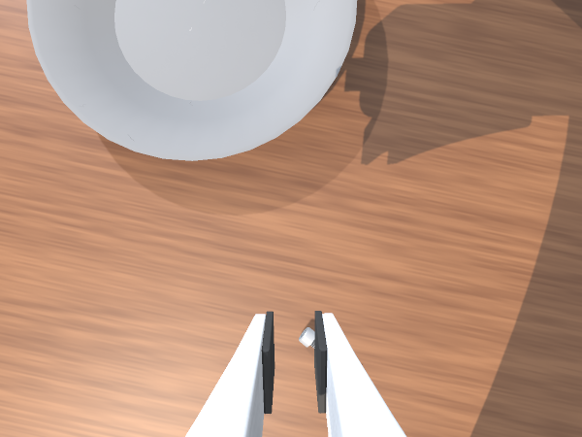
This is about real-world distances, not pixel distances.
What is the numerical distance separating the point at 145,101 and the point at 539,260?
24.1cm

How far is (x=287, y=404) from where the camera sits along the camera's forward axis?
0.210 m

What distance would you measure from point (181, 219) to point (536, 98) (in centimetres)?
21.7

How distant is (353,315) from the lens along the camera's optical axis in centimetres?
21.2

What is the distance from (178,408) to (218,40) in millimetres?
209

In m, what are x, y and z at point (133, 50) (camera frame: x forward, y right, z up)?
(0.215, -0.090, 0.096)

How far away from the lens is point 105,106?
0.202 m

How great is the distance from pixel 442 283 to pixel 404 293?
0.075 ft

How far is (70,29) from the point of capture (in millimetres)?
206

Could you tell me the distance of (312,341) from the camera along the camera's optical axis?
202 millimetres

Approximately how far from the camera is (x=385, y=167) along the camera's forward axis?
216 millimetres

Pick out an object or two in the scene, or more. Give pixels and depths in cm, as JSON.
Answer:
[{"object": "plate", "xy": [191, 60], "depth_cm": 21.5}]

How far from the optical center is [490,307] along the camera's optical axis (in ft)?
0.695

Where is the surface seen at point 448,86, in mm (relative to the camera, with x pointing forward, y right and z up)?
(218, 92, 77)

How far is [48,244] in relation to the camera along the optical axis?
0.214m
